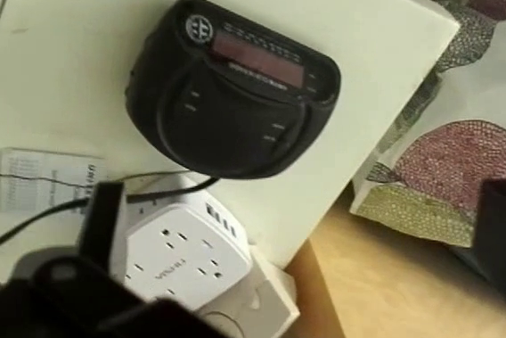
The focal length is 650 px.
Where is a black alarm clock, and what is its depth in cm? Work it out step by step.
Pixel: (236, 91)
Edge pixels: (138, 56), (315, 139)
Span in pixels = √((315 − 138)² + (139 − 56)²) = 195 px
Real span ≈ 13.4 cm
Depth = focal length × real span ÷ span in pixels = 650 × 13.4 ÷ 195 = 44.7 cm
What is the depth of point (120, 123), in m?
0.48
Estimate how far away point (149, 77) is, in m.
0.42
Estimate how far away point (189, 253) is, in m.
0.49
